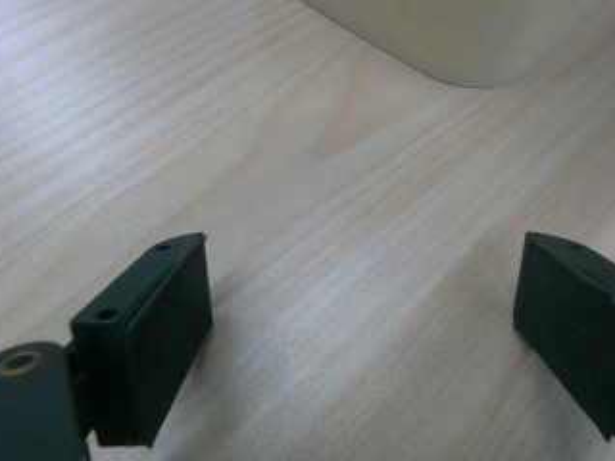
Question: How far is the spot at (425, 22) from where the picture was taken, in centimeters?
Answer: 13.0 centimeters

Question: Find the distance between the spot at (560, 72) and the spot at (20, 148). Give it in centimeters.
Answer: 18.6 centimeters

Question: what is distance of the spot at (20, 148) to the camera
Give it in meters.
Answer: 0.135 meters

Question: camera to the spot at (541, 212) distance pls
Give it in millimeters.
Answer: 118 millimeters

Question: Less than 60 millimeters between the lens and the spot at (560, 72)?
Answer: No

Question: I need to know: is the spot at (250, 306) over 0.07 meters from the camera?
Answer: Yes

